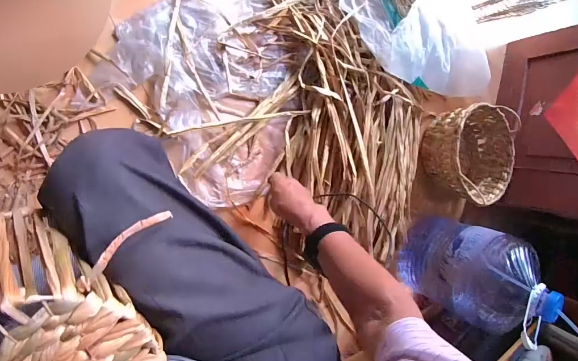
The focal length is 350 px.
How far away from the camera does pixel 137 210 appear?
0.980ft

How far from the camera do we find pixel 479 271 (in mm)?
662

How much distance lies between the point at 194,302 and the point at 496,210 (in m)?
1.019

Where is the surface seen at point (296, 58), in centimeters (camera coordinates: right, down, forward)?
(2.6, -28.3, 77.8)

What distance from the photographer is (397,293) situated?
1.292ft

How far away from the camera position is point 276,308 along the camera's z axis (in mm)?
362

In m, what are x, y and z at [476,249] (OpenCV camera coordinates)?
(0.433, 0.145, 0.698)

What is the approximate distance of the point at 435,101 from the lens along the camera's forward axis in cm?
96.4

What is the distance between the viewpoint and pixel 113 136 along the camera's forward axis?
0.321m

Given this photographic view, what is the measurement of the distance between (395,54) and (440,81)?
18.4 cm

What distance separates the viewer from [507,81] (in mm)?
1057

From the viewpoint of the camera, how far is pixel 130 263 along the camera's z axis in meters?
0.302

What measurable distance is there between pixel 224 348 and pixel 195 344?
0.031 metres

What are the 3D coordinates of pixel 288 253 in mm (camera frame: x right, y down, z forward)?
(2, 167, 794)

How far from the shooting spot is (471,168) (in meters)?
0.992
